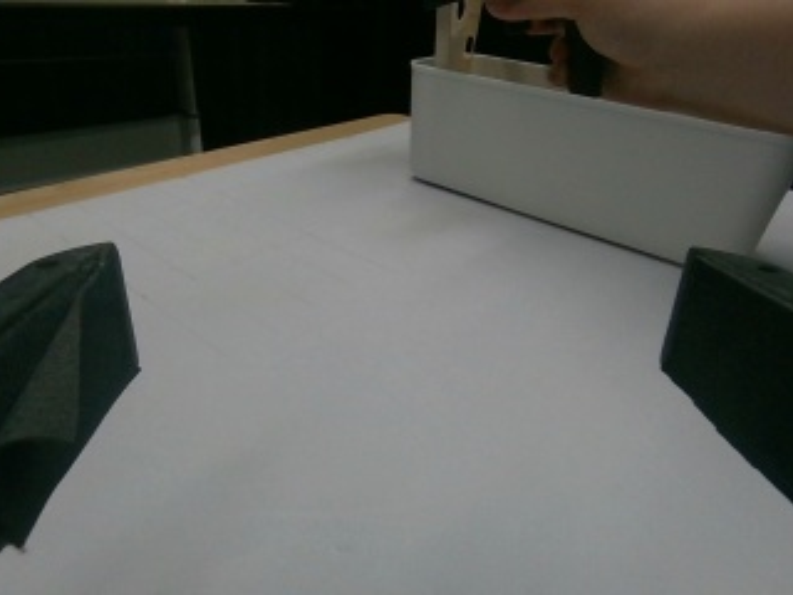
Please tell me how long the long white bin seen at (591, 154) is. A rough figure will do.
It comes to about 258 mm.
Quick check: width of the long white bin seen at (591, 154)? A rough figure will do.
About 89 mm across.
